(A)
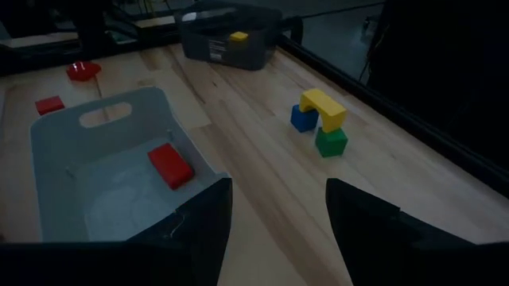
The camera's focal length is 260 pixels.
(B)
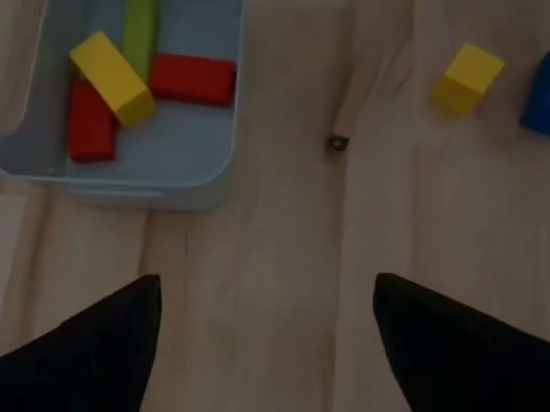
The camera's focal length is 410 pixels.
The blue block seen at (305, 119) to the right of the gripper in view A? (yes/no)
yes
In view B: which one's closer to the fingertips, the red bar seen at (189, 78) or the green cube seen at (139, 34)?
red bar
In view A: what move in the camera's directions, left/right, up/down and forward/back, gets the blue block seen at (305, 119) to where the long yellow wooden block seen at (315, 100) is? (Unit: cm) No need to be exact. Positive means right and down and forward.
+1, -2, -3
